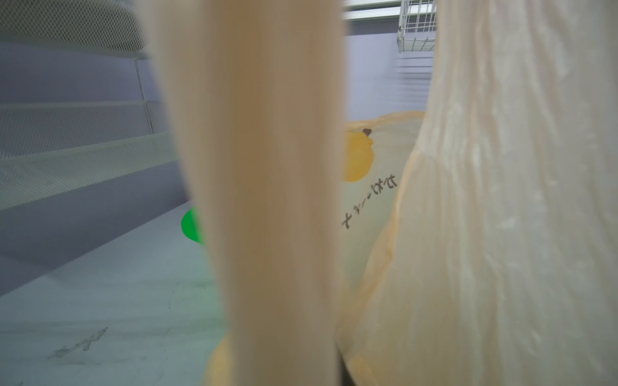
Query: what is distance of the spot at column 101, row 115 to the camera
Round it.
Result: 38 cm
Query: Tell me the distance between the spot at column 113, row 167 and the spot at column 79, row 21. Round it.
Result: 17 cm
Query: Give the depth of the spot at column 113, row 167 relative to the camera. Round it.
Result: 32 cm
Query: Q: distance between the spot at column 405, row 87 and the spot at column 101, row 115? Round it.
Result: 56 cm
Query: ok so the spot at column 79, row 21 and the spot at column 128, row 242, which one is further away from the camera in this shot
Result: the spot at column 128, row 242
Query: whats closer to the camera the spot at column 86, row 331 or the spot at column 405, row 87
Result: the spot at column 86, row 331
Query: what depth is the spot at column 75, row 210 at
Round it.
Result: 39 cm
